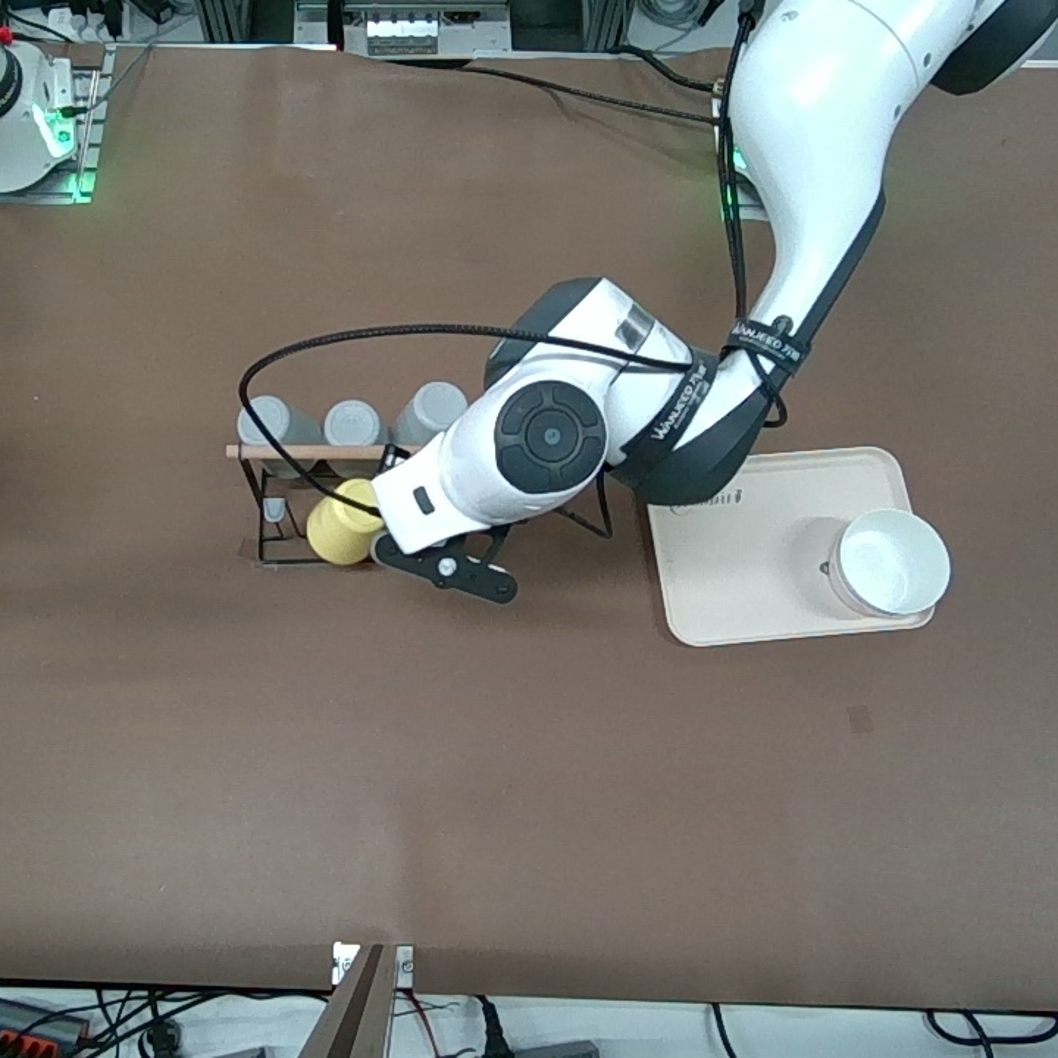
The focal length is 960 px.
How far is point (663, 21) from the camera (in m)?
2.233
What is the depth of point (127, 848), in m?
1.004
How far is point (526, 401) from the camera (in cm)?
58.0
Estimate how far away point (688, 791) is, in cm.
102.2
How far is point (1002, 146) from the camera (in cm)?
129.2
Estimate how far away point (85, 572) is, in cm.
110.3
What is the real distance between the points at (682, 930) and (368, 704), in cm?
39.7
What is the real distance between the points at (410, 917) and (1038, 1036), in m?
0.633
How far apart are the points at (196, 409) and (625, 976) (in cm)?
78.9
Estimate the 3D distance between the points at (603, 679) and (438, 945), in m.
0.329
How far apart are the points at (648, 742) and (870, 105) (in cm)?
66.5
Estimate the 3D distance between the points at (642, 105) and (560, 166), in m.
0.155
